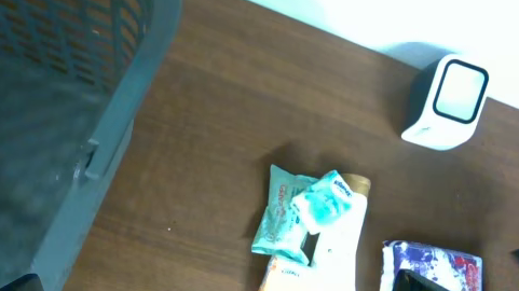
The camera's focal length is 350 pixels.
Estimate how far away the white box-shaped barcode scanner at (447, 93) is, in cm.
51.6
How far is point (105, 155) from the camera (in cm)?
19.7
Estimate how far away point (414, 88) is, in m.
0.575
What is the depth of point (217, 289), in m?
0.466
